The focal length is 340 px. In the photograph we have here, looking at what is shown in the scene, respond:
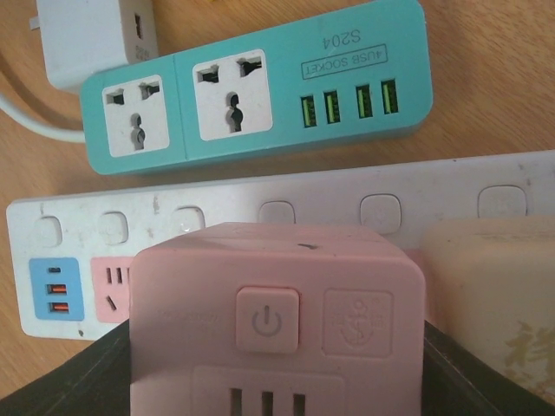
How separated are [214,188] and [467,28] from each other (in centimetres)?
12.9

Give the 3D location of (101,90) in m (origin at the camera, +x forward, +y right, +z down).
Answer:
(0.162, -0.083, -0.055)

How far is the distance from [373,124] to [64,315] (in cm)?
18.2

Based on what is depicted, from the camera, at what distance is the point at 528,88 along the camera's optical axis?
0.140 m

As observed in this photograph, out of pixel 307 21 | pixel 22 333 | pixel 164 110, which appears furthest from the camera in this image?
pixel 22 333

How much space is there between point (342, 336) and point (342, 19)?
0.116m

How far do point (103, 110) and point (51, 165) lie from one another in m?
0.080

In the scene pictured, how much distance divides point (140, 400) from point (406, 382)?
2.15 inches

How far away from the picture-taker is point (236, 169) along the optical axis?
17.7 cm

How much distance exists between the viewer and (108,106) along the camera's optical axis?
6.37 inches

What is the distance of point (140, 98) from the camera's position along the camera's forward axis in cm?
15.7

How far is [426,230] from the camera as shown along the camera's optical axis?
5.01 inches

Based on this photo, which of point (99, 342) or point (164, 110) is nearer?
point (99, 342)

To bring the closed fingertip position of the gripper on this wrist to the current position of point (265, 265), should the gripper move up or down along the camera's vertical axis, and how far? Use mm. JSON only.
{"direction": "up", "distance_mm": 22}

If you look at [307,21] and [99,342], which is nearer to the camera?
[99,342]

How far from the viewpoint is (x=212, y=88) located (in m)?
0.146

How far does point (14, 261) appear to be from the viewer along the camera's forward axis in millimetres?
187

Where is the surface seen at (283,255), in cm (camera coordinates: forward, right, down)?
(6.7, 0.2, 1.0)

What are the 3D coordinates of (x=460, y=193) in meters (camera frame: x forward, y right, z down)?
(0.123, 0.067, -0.004)

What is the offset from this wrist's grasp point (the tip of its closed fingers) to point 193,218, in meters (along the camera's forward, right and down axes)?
(0.059, -0.037, -0.028)

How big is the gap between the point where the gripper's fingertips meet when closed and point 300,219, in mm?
54

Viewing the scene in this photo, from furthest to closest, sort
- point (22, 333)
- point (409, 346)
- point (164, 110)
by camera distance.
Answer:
point (22, 333) > point (164, 110) > point (409, 346)

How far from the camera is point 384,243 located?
0.266 feet

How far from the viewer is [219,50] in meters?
0.144

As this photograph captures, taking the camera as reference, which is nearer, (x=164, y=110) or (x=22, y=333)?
(x=164, y=110)

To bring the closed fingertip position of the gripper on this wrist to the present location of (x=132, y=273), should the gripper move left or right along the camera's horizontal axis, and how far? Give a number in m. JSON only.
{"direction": "left", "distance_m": 0.030}

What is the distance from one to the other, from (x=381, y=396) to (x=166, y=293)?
0.046 m
